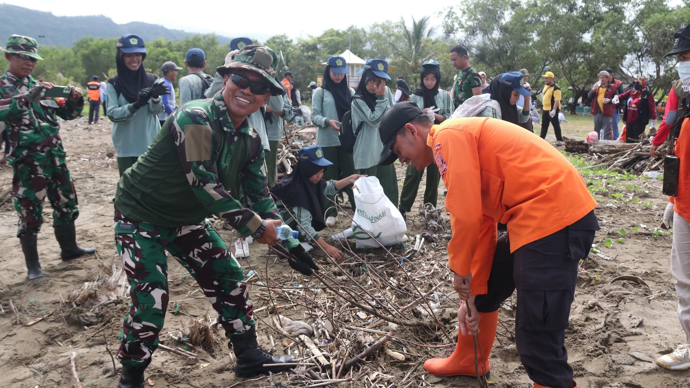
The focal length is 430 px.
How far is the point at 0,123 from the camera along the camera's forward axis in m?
4.14

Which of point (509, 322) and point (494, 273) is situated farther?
point (509, 322)

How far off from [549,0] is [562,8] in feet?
3.75

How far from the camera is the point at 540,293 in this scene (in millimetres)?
1871

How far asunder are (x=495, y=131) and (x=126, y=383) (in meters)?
2.38

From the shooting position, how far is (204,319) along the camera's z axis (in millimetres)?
3309

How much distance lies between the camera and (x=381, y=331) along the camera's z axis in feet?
9.81

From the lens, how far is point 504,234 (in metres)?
2.45

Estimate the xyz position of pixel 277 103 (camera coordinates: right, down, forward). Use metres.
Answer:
(-0.83, -1.12, 5.36)

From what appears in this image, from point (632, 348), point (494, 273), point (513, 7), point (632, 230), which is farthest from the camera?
point (513, 7)

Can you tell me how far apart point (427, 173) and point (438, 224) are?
0.76 metres

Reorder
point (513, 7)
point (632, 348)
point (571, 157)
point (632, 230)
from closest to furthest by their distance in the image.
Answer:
point (632, 348)
point (632, 230)
point (571, 157)
point (513, 7)

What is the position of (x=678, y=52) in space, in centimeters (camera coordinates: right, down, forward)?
(212, -90, 274)

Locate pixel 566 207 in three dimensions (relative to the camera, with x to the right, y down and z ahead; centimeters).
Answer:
(94, 6, 183)

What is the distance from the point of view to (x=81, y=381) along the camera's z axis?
2.76 m

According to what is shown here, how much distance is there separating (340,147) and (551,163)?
4.10m

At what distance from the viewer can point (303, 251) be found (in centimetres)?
273

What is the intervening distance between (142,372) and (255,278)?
184cm

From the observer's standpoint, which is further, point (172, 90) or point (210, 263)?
point (172, 90)

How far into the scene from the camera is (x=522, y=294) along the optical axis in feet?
6.30

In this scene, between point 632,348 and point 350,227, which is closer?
point 632,348

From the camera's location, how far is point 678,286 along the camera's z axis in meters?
2.71

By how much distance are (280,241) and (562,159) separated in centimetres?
163
